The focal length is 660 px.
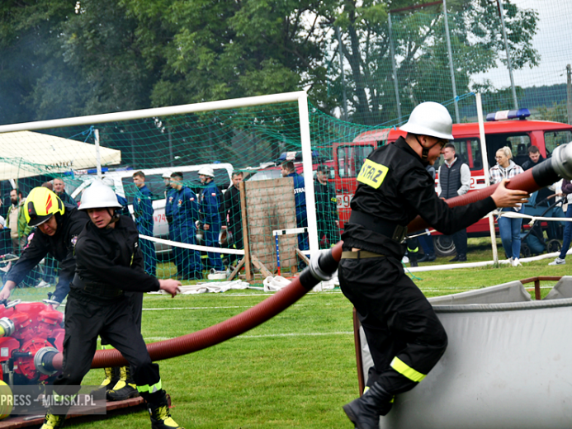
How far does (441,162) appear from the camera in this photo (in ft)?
46.5

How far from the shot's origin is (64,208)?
17.1 feet

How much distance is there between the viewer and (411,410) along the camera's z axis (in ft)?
11.6

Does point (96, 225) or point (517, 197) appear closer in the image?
point (517, 197)

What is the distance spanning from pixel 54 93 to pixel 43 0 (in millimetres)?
4580

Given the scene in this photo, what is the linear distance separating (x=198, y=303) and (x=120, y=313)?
18.0 ft

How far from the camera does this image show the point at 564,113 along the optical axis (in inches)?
555

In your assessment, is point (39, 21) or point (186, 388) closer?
point (186, 388)

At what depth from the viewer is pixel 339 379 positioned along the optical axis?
5415 mm

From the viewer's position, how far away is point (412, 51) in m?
17.8

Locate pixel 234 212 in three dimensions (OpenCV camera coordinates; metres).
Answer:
(-1.00, -0.04, 12.69)

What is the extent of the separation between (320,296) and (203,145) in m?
12.5

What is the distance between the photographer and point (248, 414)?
15.6 ft

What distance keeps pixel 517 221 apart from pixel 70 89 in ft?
72.6

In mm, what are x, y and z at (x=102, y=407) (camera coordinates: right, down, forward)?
(-1345, 1421, 4834)

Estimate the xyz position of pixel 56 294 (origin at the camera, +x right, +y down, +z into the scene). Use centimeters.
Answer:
(-195, 68, 559)

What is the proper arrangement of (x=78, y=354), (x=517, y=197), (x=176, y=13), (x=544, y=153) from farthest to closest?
(x=176, y=13) → (x=544, y=153) → (x=78, y=354) → (x=517, y=197)

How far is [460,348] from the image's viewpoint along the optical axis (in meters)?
3.44

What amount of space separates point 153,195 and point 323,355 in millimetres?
9318

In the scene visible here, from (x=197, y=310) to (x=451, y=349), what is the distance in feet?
19.9

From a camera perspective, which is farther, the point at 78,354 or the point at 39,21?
the point at 39,21

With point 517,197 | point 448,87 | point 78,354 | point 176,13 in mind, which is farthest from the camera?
point 176,13

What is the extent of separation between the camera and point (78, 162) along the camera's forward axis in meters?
14.8
